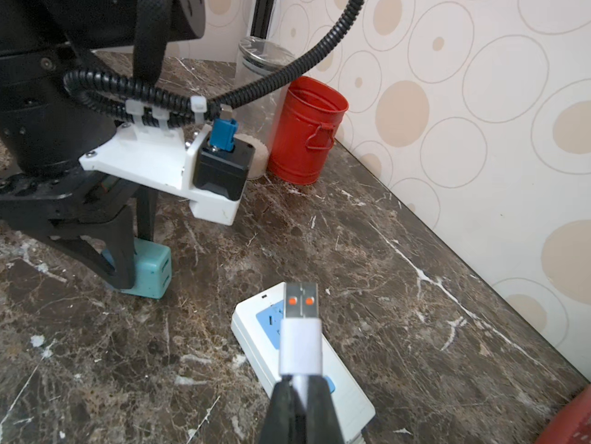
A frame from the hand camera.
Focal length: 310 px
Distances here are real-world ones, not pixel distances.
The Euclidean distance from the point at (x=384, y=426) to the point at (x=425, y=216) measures 36 centimeters.
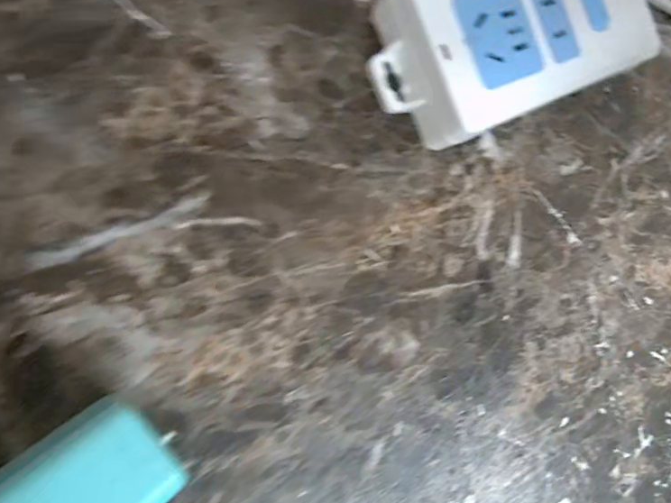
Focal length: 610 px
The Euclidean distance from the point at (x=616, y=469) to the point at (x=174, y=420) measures 19 centimeters.
